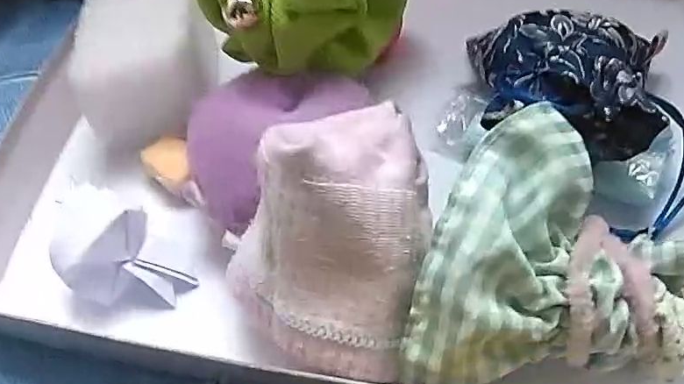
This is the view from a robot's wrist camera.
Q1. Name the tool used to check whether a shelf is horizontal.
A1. A spirit level is used to check whether a shelf is horizontal.

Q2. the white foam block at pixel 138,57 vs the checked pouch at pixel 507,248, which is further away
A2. The white foam block is farther.

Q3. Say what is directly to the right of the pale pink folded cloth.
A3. A green and white checked cloth bundle is to the right of the pale pink folded cloth.

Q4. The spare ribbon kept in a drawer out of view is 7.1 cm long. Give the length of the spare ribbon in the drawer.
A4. The spare ribbon is 7.1 cm long.

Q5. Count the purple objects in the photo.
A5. There is one purple object.

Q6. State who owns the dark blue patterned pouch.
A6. Can't tell from the photo.

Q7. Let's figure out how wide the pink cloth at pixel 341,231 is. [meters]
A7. Roughly 0.048 m.

